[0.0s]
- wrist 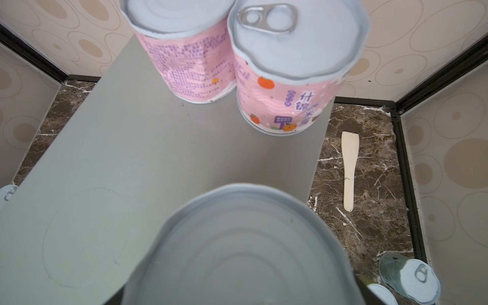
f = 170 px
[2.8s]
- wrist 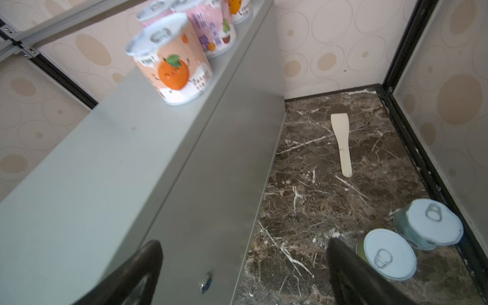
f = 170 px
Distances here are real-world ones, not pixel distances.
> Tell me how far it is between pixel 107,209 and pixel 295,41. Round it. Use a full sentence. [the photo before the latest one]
The distance separating pixel 107,209 and pixel 295,41 is roughly 16 centimeters.
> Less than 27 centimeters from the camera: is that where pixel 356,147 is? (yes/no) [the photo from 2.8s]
no
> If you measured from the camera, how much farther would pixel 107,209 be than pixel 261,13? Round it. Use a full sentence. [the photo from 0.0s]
Measured from the camera, pixel 107,209 sits behind pixel 261,13 by 3 centimeters.
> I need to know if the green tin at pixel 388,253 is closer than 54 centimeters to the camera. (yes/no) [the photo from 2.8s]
yes
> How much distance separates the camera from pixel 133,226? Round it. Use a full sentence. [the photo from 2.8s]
Relative to the camera, pixel 133,226 sits at a depth of 14 centimeters.
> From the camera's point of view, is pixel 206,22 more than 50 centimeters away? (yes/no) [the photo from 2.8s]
no
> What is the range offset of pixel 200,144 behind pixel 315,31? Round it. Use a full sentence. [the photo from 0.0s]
From the viewpoint, pixel 200,144 is farther than pixel 315,31 by approximately 5 centimeters.
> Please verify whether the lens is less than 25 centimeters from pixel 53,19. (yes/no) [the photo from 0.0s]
no
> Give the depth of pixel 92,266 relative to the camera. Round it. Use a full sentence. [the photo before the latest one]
In camera coordinates, pixel 92,266 has a depth of 12 centimeters.
